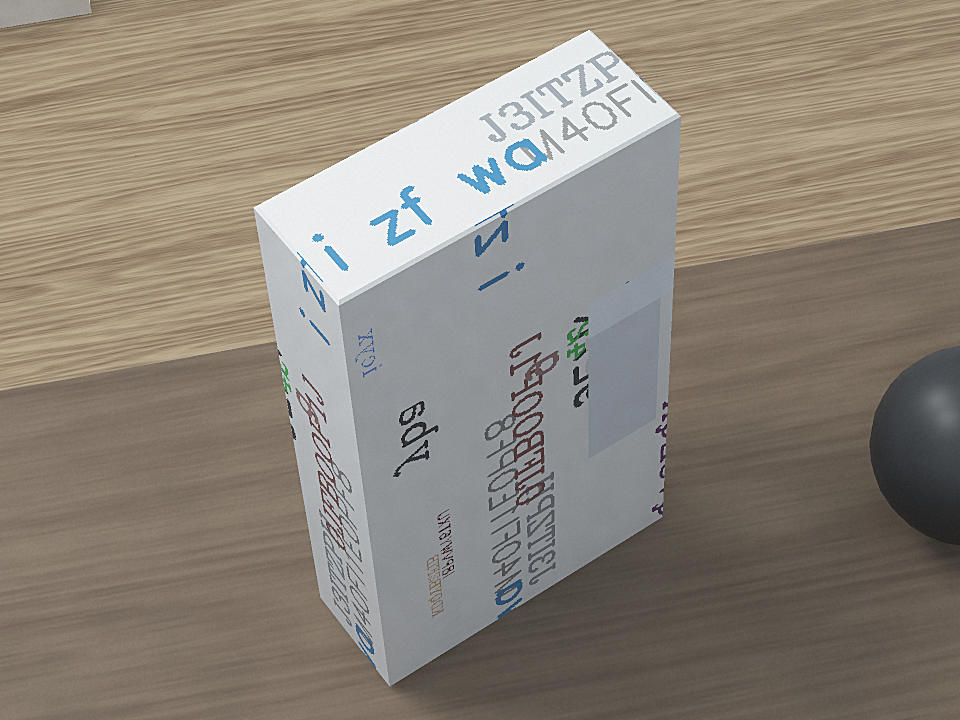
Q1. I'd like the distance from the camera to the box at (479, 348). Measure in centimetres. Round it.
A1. Roughly 56 cm from the viewpoint.

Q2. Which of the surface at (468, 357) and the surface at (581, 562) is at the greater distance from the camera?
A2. the surface at (581, 562)

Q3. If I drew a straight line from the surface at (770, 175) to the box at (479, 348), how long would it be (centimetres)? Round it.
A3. Best guess: 142 cm.

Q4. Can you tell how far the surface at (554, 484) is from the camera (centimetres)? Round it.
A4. Roughly 63 cm from the viewpoint.

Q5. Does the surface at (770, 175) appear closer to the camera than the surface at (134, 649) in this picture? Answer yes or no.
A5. no

